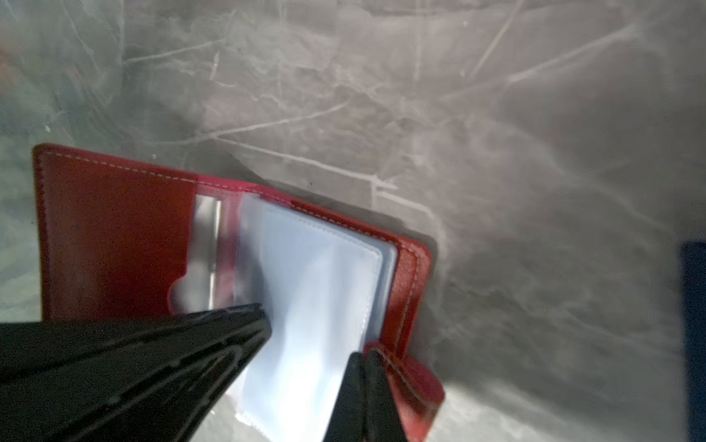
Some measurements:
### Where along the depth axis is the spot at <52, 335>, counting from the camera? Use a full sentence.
Along the camera's viewing axis, the spot at <52, 335> is 81 mm out.

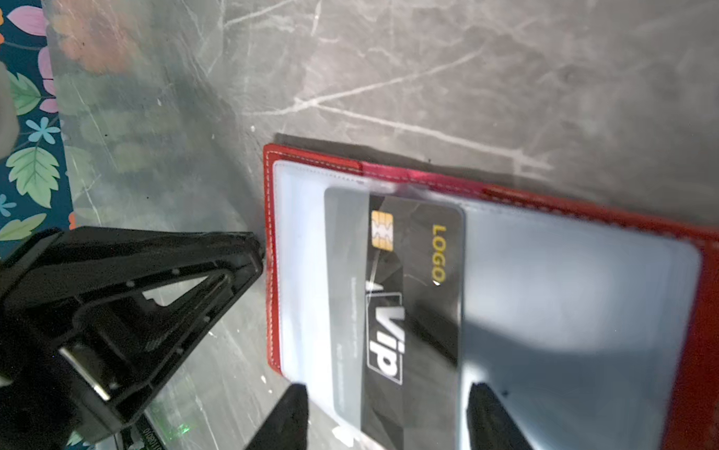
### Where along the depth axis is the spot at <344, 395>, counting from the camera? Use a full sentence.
Along the camera's viewing axis, the spot at <344, 395> is 149 mm out.

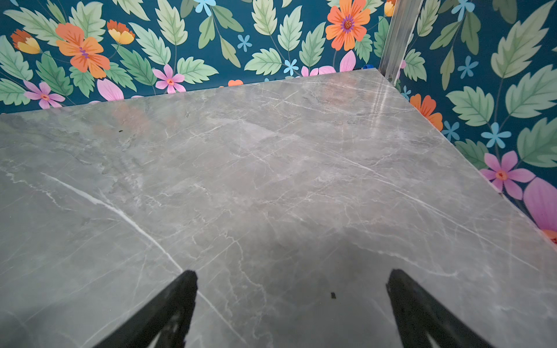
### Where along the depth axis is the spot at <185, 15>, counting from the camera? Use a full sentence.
Along the camera's viewing axis, the spot at <185, 15> is 341 mm out.

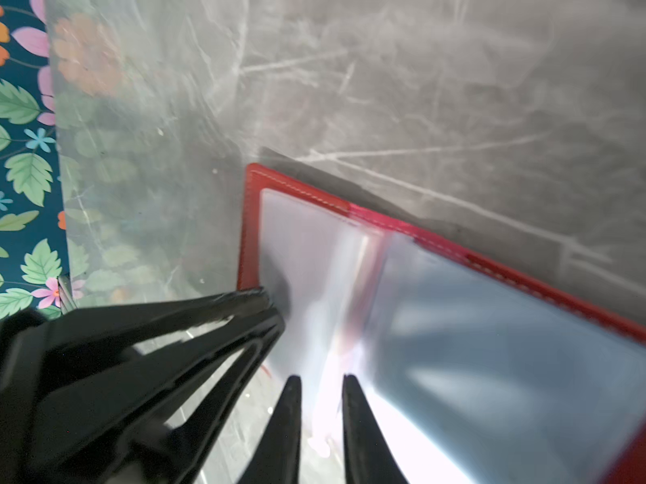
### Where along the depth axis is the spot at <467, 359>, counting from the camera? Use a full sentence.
Along the camera's viewing axis, the spot at <467, 359> is 92 mm out.

